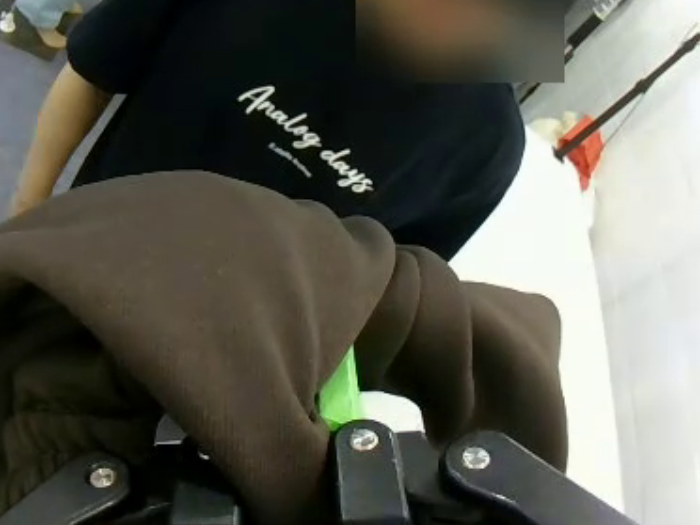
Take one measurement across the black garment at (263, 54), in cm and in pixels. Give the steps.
Physical size ≈ 45.6 cm
Edges: (85, 19), (515, 104)
Apparent size = √((515 - 85)² + (104 - 19)²) = 438 px
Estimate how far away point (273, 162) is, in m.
0.66
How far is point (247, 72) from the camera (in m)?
0.62
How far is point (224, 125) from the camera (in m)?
0.65
